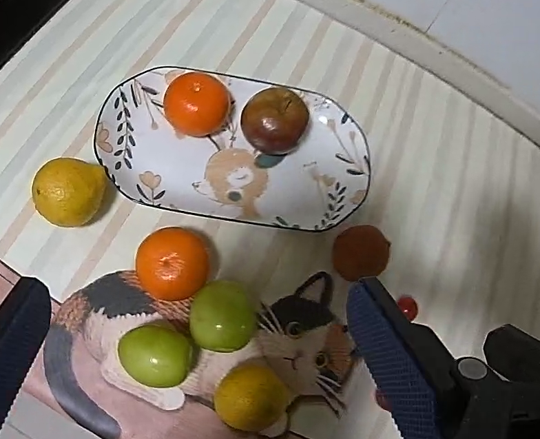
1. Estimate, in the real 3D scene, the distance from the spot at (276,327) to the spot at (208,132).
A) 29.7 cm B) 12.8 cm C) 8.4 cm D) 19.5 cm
D
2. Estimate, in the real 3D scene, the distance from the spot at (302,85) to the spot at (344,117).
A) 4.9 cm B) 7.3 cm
B
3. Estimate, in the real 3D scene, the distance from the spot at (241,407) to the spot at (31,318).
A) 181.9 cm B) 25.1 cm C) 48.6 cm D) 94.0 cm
B
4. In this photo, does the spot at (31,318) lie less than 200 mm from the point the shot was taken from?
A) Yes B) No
A
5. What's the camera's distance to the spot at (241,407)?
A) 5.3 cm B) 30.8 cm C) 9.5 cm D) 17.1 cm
B
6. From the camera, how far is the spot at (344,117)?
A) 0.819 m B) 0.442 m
B
